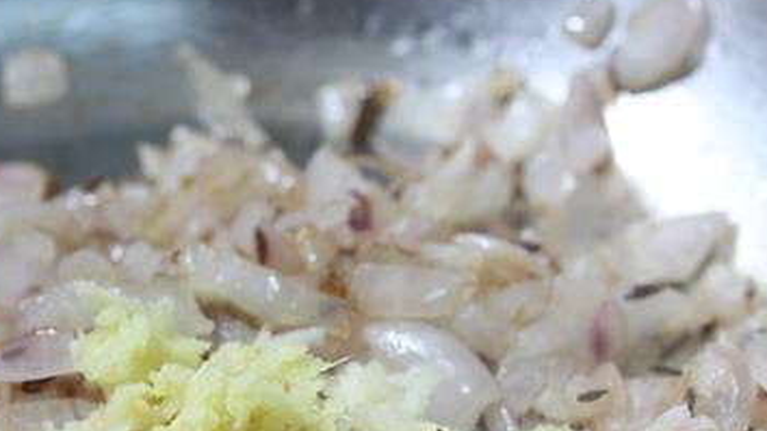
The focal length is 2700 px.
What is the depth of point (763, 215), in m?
0.394
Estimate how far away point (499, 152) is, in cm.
40.5
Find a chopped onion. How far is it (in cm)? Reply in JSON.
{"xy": [256, 289], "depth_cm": 36.2}
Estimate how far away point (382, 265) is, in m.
0.367
